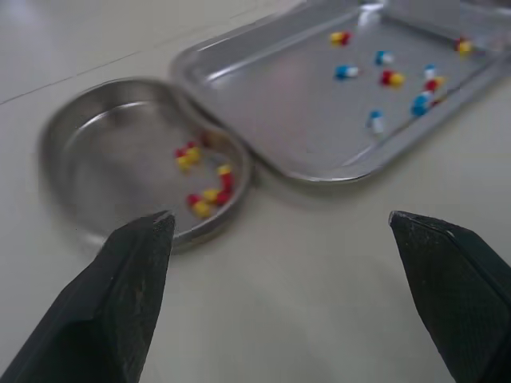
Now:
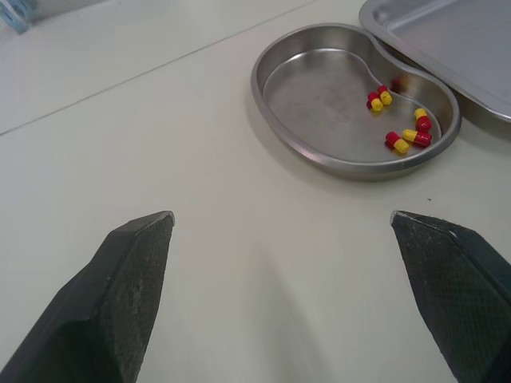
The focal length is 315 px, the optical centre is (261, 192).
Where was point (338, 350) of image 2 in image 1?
out of view
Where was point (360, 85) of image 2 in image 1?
[171, 142]
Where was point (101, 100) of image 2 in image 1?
out of view
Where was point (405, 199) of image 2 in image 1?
[202, 271]
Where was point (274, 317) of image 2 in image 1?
out of view
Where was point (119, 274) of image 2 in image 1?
on the gripper
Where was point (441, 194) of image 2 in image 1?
[240, 259]
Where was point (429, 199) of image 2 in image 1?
[226, 268]
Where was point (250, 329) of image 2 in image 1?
out of view
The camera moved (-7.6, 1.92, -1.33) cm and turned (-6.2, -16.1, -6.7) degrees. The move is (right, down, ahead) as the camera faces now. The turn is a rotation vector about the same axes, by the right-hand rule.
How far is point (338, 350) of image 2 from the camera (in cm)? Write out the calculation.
Same point in image 1: out of view, so can't triangulate
Depth by eye ≈ 15.6 cm
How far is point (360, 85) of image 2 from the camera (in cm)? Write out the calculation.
Same point in image 1: (171, 142)
Lens distortion: small
Without the rotation = (171, 142) rotated by (6.2, 16.1, 6.7) degrees = (269, 104)
Disparity in x = 269 − 360 = -91 px
Pixels from centre = 269 − 261 = 8 px
Depth = (focal length × move right − pixels from centre × move ahead) / disparity = (315 × (-7.6) − 8 × (-1.33)) / (-91) = (-2394 − (-10.64)) / (-91) = -2383.36 / (-91) = 26.2 cm
